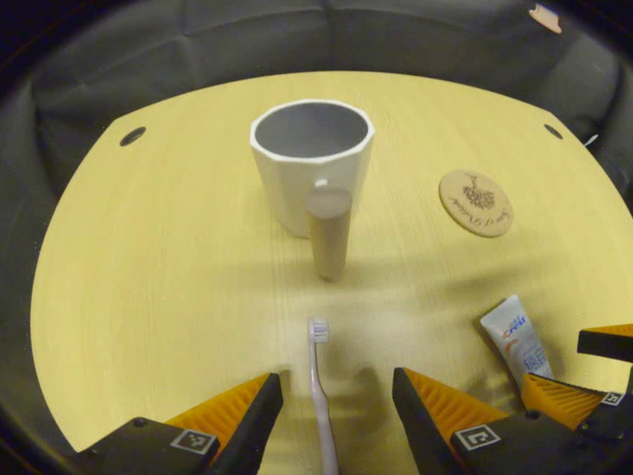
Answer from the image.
The surface at x=390, y=253 appears at a camera distance of 8.1 inches.
Measured from the camera, the surface at x=232, y=157 is 10.7 inches away.
The distance between the lens and the surface at x=197, y=300 is 7.4 inches.
Of the surface at x=157, y=351 and the surface at x=393, y=114, the one in front from the camera's view is the surface at x=157, y=351.
The camera is separated from the surface at x=527, y=297 by 6.9 inches.
